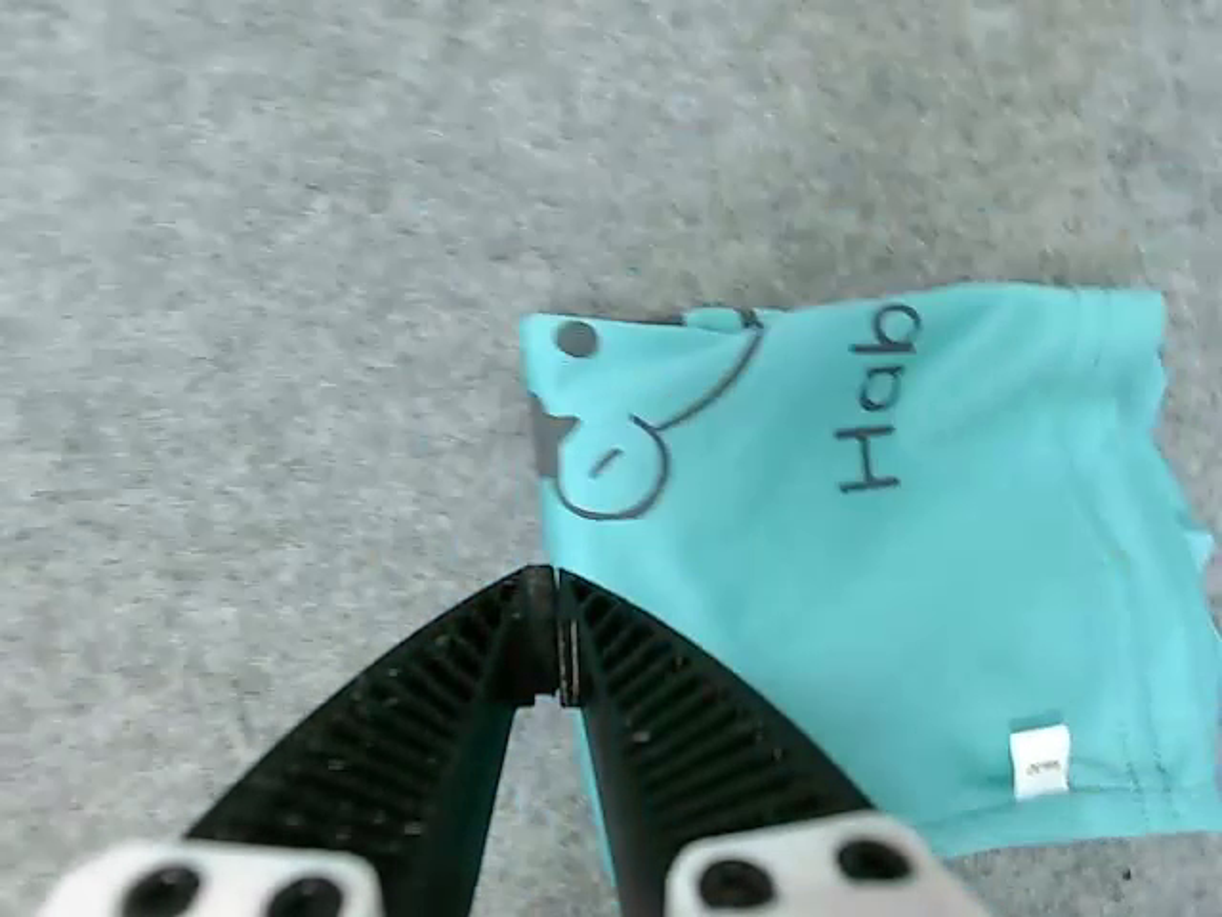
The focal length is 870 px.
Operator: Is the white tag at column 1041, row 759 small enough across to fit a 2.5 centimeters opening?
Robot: yes
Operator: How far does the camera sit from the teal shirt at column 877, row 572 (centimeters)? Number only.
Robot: 20.8
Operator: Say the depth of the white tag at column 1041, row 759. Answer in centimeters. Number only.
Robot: 21.3
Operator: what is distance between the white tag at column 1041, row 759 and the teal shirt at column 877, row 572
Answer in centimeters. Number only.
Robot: 6.2
